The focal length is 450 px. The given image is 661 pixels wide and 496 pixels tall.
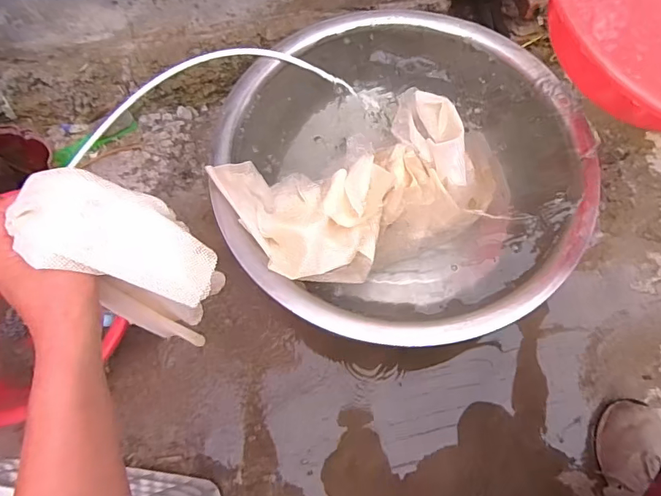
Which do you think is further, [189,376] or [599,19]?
[189,376]

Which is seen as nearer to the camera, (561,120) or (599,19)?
(599,19)

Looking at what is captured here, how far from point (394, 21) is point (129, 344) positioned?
73.1 centimetres

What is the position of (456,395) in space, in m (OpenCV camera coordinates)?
(0.201, 0.227, 0.737)

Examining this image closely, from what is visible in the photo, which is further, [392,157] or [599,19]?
[392,157]

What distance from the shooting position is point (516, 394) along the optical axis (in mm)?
724

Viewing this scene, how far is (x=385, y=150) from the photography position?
717mm

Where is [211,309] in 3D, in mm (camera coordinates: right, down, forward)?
(-203, 100, 809)

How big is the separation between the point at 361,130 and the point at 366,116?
0.03 m

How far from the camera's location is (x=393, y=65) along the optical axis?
2.513 ft

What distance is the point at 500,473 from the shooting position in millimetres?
706

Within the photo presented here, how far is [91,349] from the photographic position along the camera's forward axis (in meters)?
0.38

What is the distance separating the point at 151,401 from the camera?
77.6 cm

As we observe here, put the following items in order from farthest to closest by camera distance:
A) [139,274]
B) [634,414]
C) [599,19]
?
[634,414]
[599,19]
[139,274]

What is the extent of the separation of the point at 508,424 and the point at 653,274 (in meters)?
0.39

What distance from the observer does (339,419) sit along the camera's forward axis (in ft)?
2.45

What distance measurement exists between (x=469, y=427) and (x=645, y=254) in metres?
0.46

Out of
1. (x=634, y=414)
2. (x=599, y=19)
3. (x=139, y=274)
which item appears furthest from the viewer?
(x=634, y=414)

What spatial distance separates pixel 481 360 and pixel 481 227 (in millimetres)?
221

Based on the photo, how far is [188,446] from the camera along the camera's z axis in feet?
2.47

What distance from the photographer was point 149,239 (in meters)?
0.38

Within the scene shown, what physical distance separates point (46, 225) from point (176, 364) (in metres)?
0.48

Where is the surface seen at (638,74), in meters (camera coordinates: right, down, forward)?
(0.381, -0.216, 0.517)
